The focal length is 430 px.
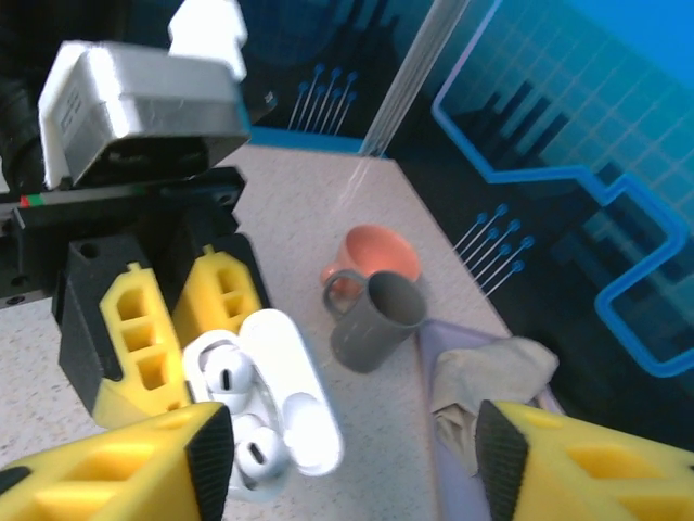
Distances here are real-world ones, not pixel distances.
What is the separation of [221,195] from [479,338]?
564 mm

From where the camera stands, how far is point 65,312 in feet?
0.463

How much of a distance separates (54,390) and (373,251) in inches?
16.46

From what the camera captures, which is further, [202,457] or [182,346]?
[182,346]

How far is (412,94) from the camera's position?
0.879 meters

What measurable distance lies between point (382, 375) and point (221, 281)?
0.415m

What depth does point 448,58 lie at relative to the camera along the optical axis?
806mm

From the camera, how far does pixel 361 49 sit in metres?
0.784

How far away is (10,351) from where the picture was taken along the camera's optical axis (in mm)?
392

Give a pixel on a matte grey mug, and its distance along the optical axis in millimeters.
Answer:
(374,319), 466 millimeters

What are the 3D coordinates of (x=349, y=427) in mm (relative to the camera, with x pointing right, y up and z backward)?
(1, -185, -484)

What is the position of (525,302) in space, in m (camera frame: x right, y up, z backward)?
(0.289, -0.061, -0.693)

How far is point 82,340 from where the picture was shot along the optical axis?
0.442ft

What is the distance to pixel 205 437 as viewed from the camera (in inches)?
3.03

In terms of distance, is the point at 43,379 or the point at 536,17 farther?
the point at 536,17

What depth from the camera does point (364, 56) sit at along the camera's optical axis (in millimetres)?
799

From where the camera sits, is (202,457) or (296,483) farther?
(296,483)

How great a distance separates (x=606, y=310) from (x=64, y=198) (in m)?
0.647
